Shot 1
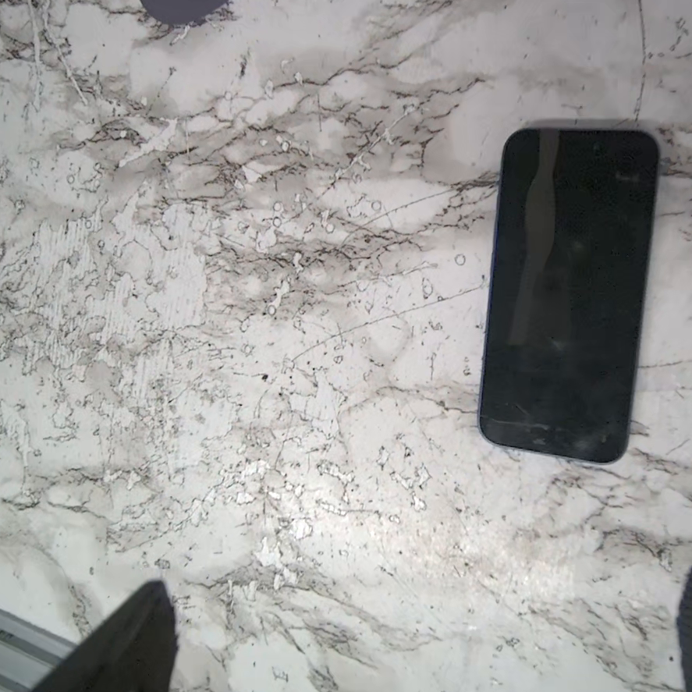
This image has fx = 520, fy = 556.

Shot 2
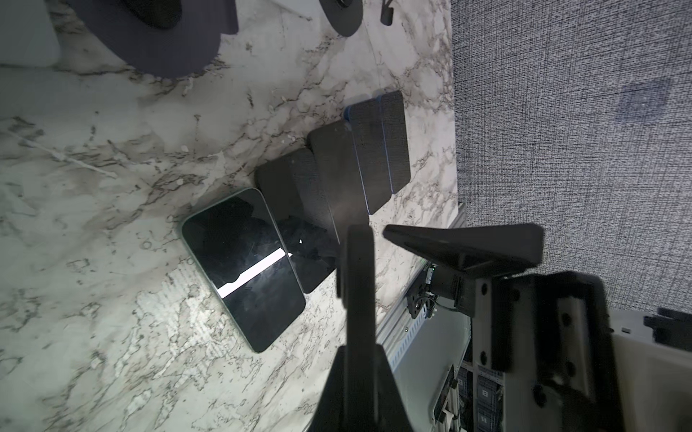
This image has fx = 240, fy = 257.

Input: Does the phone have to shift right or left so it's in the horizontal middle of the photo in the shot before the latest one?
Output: left
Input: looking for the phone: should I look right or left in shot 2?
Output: left
